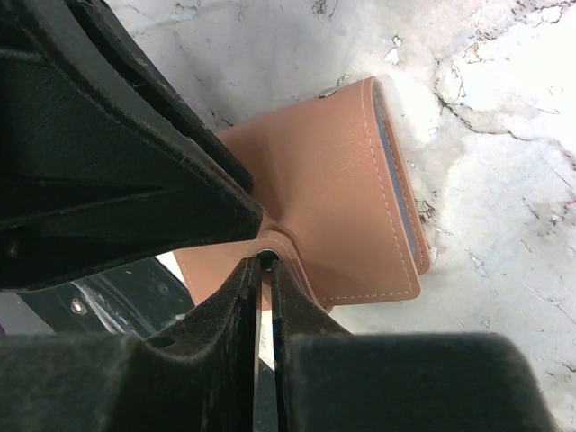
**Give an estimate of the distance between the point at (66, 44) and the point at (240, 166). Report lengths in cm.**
Looks like 7.5 centimeters.

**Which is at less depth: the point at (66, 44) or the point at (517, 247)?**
That would be the point at (66, 44).

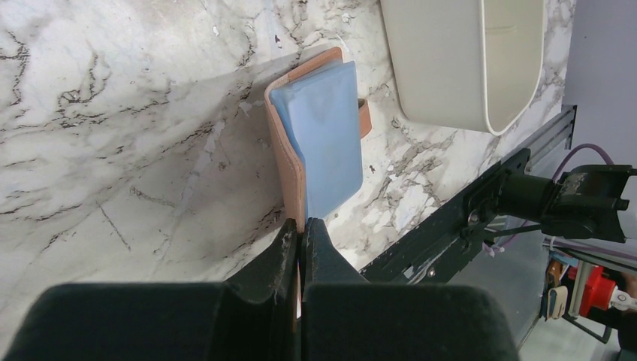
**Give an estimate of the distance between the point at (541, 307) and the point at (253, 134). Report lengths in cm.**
Looks like 96.7 centimeters.

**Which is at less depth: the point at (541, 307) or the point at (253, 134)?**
That would be the point at (253, 134).

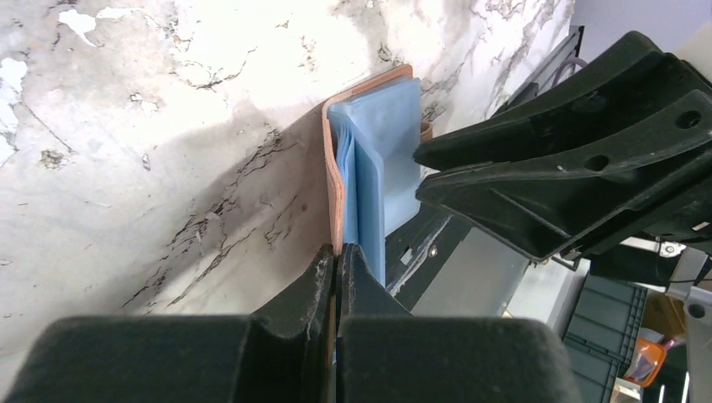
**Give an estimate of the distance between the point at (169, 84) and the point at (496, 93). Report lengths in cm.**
Looks like 33.9 centimeters.

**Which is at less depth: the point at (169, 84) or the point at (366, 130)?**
That would be the point at (169, 84).

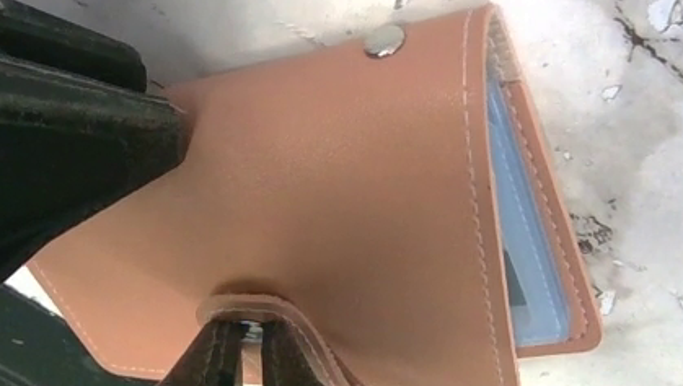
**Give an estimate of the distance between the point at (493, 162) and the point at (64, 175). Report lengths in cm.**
Looks like 7.0 centimeters.

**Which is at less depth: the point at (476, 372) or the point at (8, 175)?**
That would be the point at (8, 175).

